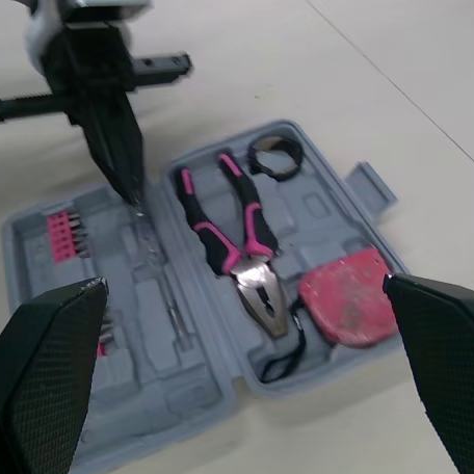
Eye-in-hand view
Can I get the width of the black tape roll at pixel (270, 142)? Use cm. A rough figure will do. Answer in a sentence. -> To fit around the black tape roll at pixel (270, 142), the fingers should spread 4 cm.
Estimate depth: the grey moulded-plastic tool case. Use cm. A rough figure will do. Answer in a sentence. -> The grey moulded-plastic tool case sits 24 cm from the camera.
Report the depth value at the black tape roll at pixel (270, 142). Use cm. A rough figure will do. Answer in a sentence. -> The camera sees the black tape roll at pixel (270, 142) at a depth of 33 cm.
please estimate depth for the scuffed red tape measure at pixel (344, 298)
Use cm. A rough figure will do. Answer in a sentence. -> The distance between the lens and the scuffed red tape measure at pixel (344, 298) is 25 cm.
